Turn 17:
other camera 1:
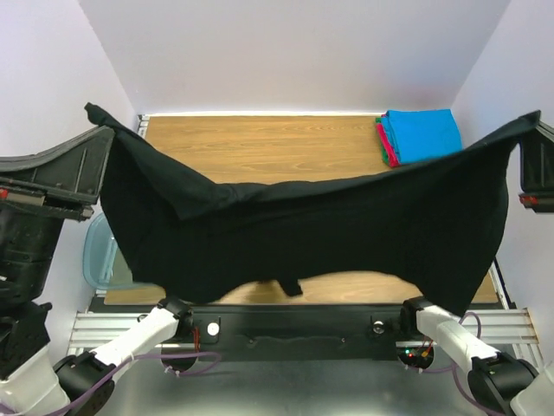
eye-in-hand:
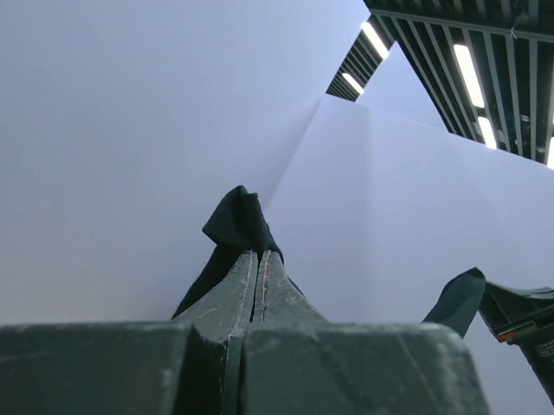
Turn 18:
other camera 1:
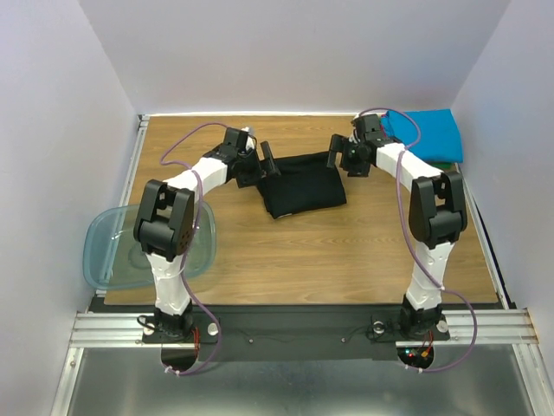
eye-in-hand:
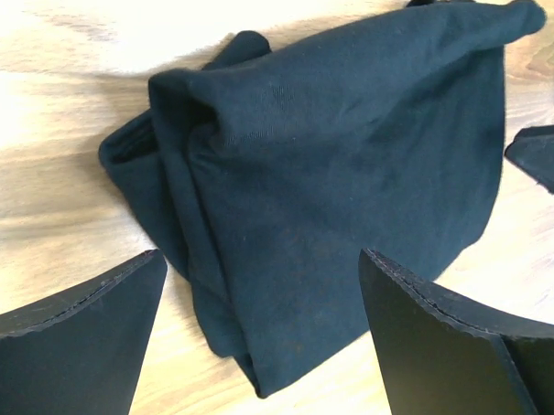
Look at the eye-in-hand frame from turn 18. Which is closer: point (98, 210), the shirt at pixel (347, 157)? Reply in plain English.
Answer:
The nearer one is point (98, 210).
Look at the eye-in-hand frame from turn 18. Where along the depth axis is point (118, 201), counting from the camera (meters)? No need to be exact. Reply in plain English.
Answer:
It's roughly 0.17 m from the lens.
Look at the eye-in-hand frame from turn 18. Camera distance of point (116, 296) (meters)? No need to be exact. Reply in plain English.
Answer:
About 0.11 m.
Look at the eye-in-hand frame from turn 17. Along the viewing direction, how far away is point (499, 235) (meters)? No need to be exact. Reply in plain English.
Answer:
Close to 0.87 m.
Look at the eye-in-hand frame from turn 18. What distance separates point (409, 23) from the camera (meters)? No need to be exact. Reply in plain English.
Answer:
Roughly 0.18 m.
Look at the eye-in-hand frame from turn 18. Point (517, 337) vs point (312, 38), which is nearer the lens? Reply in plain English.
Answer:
Point (517, 337) is nearer.
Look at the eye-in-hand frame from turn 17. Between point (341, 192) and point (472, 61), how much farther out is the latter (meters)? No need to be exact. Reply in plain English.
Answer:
That's about 2.15 m.
